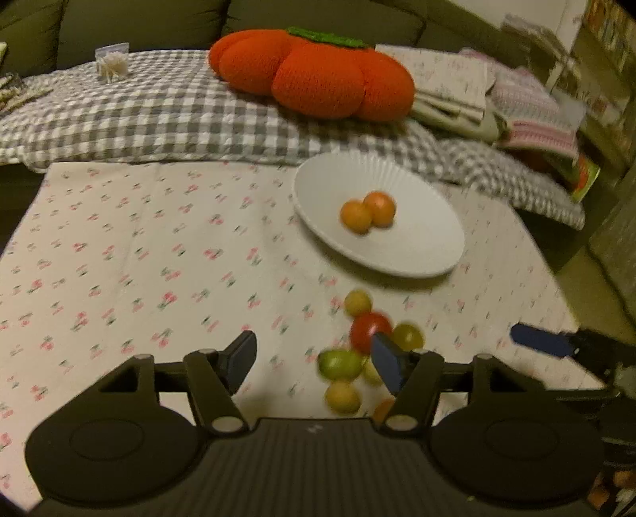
Find the depth of the surface at column 124, row 86. (in centimeters)
35.5 cm
What's the distance to the surface at column 313, row 191 from the camera position? (in centimeters)
33.3 cm
please estimate depth for the surface at column 539, row 100
(in centimeters)
53.4 cm
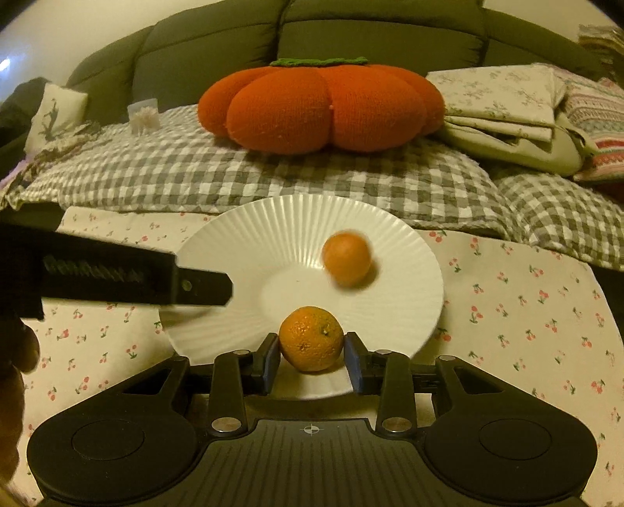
Find the depth of the surface at column 380, row 43. (in centimeters)
58.6 cm
What's the distance to the surface at column 285, row 37 from the camera position? (in centimeters)
66.0 cm
please estimate depth for the surface at column 427, row 32
(in centimeters)
53.4 cm
